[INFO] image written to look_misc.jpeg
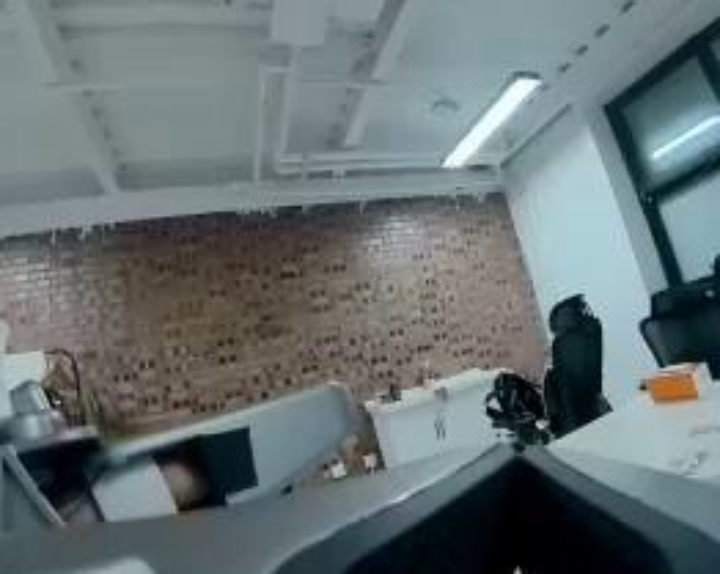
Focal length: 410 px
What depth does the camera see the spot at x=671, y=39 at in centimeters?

190

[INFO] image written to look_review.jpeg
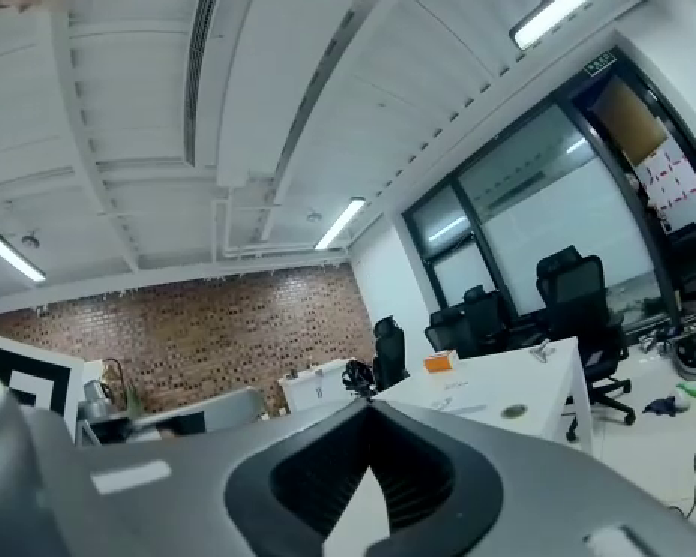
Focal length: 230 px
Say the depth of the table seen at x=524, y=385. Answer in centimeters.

48

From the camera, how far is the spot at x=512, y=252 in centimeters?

217

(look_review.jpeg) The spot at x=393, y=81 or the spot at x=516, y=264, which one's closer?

spot at x=393, y=81

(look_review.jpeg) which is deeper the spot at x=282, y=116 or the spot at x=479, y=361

spot at x=282, y=116

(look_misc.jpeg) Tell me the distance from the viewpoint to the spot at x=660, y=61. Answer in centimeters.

213

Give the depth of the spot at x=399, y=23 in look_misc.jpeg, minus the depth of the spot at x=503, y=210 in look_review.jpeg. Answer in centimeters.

-29

